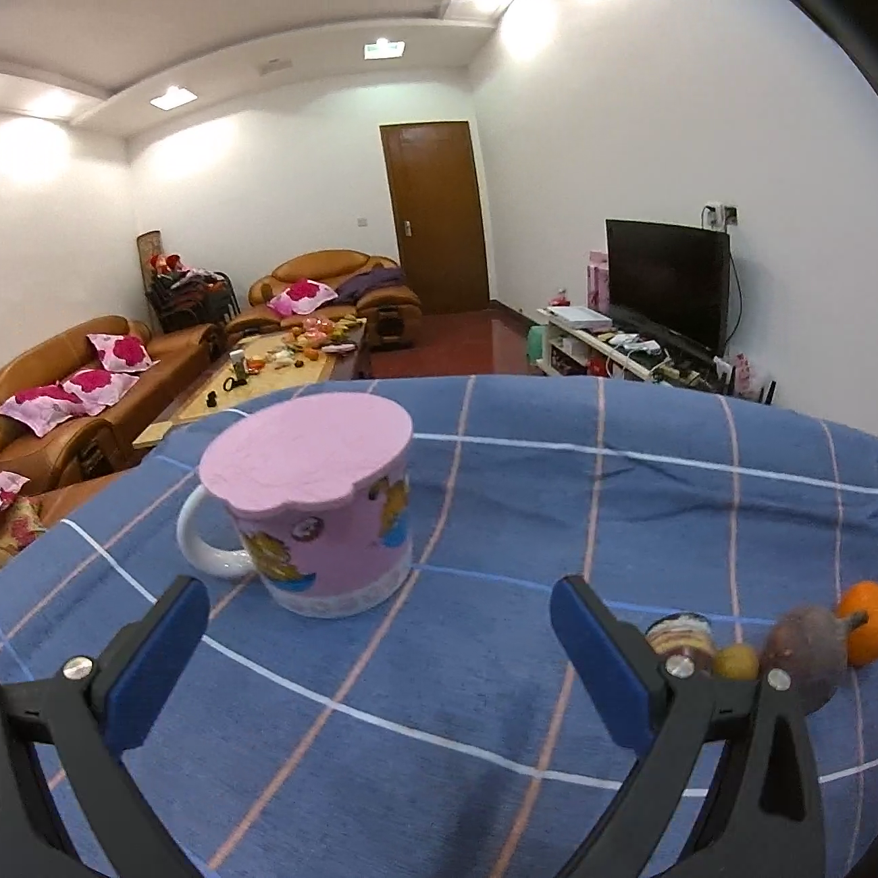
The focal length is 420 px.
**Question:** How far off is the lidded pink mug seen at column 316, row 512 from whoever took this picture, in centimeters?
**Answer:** 15.7 cm

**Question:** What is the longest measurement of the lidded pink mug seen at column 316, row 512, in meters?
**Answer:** 0.116 m

